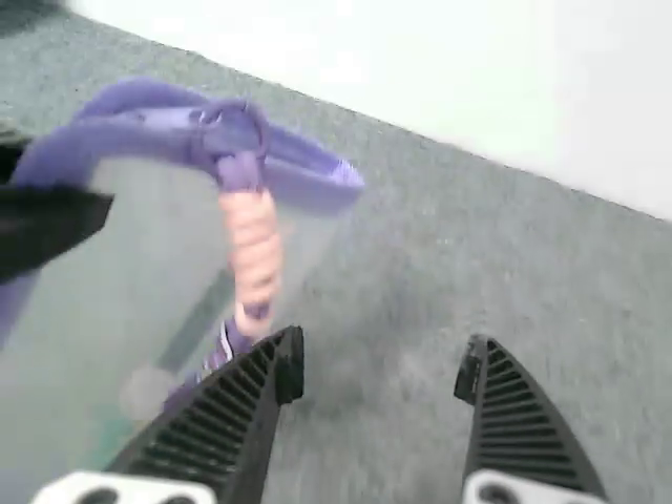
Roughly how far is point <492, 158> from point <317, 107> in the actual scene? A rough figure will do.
20cm

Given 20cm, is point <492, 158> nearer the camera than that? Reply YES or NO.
NO

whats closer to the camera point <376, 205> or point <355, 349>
point <355, 349>

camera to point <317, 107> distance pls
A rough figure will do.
52cm

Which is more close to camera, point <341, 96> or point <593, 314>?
point <593, 314>

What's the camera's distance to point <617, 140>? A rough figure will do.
47cm

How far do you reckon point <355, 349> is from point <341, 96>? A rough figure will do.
31cm

